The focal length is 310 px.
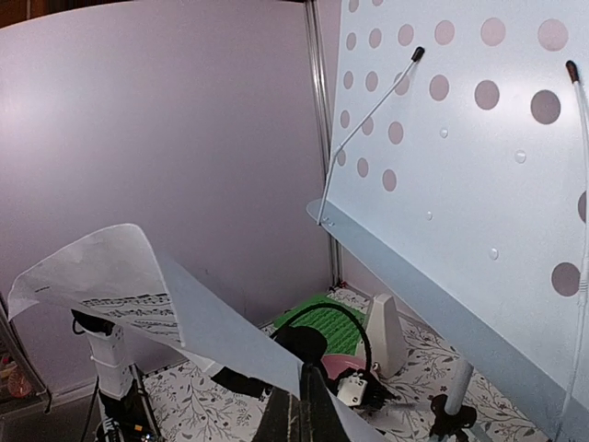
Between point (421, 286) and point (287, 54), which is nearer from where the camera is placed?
point (421, 286)

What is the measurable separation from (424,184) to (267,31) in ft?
2.469

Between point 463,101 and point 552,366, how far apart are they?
18.0 centimetres

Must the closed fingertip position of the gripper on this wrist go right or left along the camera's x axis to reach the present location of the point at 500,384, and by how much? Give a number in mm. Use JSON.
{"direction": "right", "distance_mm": 118}

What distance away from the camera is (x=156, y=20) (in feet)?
1.958

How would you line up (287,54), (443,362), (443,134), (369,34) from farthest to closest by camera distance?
(287,54) → (443,362) → (369,34) → (443,134)

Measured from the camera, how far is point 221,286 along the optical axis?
2.860ft

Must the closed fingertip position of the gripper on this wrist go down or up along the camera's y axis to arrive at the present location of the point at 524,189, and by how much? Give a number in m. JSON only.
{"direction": "up", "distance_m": 0.070}

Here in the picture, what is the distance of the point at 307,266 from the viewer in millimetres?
1041

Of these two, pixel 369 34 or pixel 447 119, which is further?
pixel 369 34

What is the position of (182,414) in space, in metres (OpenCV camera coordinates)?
(-0.260, 0.449, 0.594)

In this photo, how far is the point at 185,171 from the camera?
2.429 feet

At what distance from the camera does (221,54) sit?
715 mm

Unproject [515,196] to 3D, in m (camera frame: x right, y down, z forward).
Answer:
(0.131, -0.014, 0.156)

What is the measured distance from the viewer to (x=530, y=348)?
0.145 meters

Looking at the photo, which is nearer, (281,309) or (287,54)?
(287,54)

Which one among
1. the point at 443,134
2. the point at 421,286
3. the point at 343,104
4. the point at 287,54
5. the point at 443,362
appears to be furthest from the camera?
the point at 287,54

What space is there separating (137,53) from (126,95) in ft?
0.338

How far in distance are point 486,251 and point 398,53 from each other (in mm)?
173

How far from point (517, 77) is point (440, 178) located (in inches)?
3.67

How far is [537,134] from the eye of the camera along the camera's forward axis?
0.136 meters

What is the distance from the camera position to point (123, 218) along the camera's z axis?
0.674 m

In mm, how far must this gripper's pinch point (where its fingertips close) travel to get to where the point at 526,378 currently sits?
150

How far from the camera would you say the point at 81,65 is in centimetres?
52.9

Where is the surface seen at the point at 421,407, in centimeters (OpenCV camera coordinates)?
(26.8, 39.9, 54.8)

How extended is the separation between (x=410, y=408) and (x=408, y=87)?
0.620 meters

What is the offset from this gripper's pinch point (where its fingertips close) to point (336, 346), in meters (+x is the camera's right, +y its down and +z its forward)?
(0.105, 0.284, 0.685)
